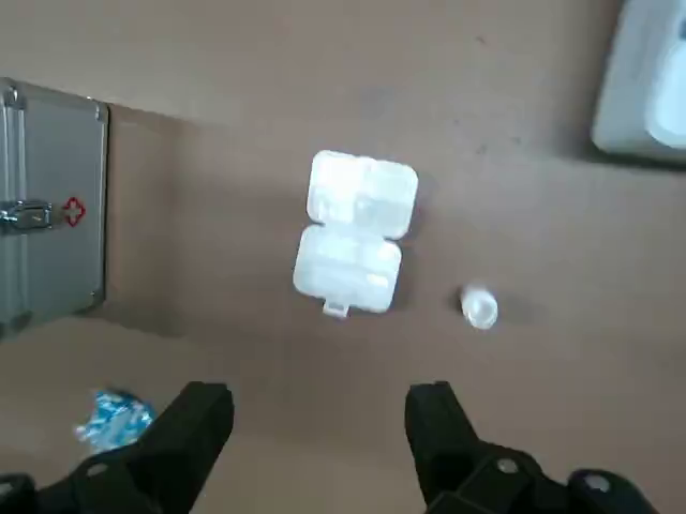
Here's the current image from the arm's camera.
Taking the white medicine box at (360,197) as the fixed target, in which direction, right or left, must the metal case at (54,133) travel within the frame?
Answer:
right
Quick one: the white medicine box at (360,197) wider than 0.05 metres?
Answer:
yep
